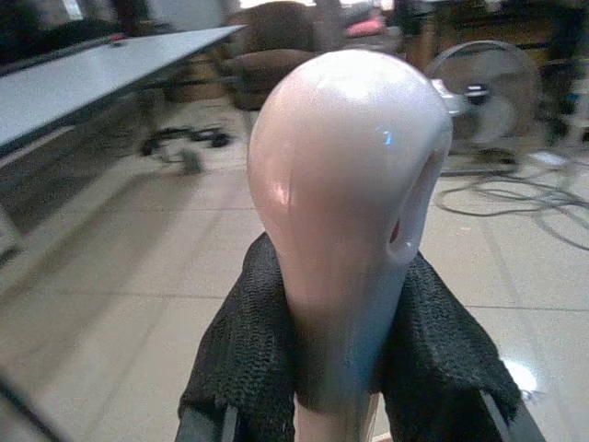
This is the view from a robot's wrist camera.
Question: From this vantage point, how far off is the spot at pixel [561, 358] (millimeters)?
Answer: I'd say 836 mm.

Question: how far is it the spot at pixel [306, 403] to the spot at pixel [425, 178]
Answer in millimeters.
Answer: Looks like 51 mm.

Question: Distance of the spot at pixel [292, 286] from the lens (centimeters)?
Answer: Estimated at 6.3 cm.

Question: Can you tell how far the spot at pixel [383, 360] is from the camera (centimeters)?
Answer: Approximately 7.2 cm.

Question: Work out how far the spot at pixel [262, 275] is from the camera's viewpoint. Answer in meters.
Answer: That's 0.072 m.

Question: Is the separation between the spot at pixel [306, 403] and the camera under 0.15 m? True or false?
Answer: True.

